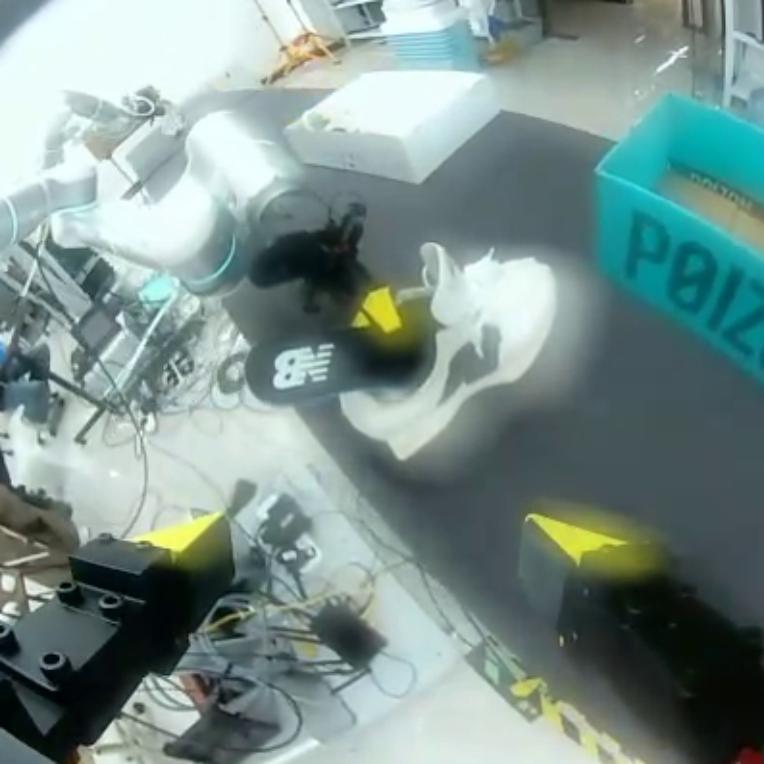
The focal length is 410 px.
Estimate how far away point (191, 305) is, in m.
1.975
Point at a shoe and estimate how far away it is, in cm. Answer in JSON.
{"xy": [491, 306], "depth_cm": 40.5}
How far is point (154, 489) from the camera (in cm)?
159.7
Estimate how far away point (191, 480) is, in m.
1.535
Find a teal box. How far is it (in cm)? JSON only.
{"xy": [695, 268], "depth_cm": 31.2}
